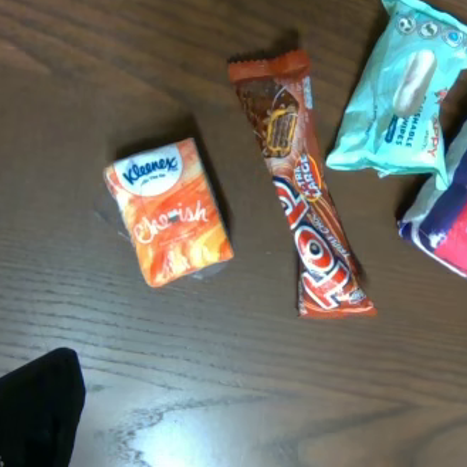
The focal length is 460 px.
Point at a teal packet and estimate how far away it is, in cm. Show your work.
Position in the image: (429, 47)
Endpoints: (391, 173), (445, 13)
Apparent size = √((445 - 391)² + (173 - 13)²) = 169 px
True size ≈ 10.9 cm
Distance from the camera = focal length · true size / apparent size = 460 · 10.9 / 169 = 29.7 cm
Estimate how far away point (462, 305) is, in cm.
35.2
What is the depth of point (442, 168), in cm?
29.0
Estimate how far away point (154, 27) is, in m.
0.28
